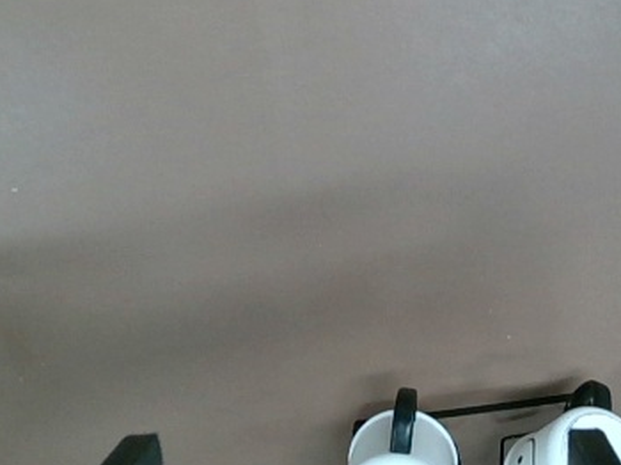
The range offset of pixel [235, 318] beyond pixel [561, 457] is 158 mm.
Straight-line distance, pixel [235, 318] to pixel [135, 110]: 210 mm.
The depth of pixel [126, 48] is 629 mm.
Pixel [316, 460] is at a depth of 681 mm.
